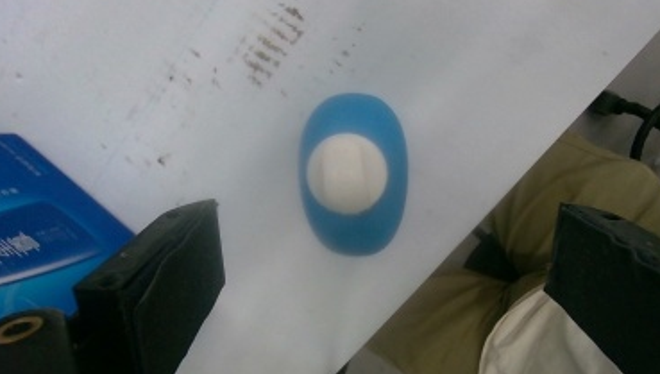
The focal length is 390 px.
Depth-wise, pixel [496, 362] exceeds the blue bottle @ [353, 185] by 11.4 in.
From the lens, pixel [283, 95] is about 13.5 in away.
Pixel [296, 18] has a depth from the camera of 13.1 in.
Between pixel [40, 267] and pixel [389, 249], the one lying at greater depth is pixel [389, 249].
